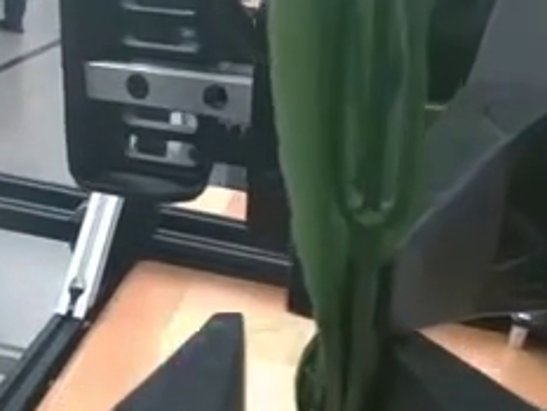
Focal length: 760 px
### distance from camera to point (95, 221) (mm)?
525

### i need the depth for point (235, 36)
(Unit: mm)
183

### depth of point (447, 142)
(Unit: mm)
109

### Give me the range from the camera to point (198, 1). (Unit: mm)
183

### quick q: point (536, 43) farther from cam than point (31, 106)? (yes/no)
No

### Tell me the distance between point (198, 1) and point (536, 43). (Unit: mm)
85

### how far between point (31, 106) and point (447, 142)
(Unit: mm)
3333

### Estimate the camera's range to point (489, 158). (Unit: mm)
108

